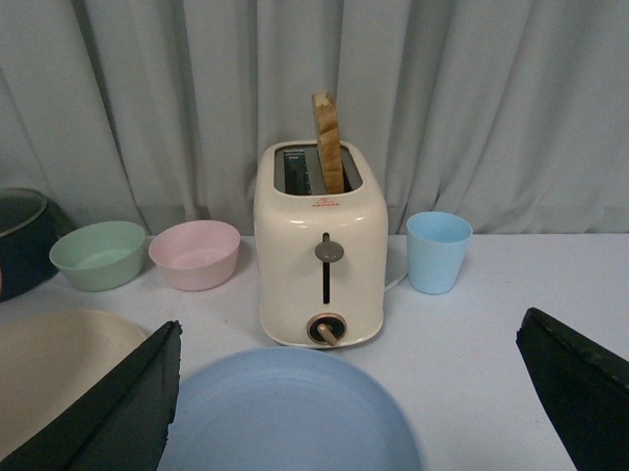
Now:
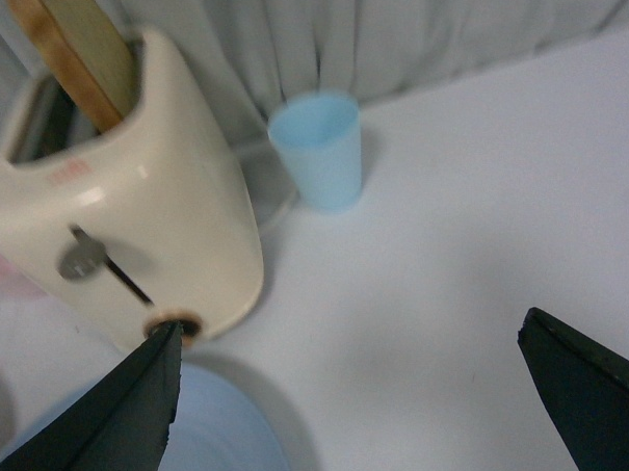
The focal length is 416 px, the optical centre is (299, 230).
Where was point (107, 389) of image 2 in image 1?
on the gripper
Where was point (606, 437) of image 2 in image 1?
on the gripper
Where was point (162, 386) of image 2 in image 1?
on the gripper
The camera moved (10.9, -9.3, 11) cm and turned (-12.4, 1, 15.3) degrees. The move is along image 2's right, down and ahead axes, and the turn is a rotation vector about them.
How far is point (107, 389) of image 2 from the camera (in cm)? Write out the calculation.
Match in image 1: it moves with the camera, so can't triangulate
Estimated depth ≈ 7.5 cm
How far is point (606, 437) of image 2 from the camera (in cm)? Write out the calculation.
Match in image 1: it moves with the camera, so can't triangulate
Estimated depth ≈ 7.6 cm
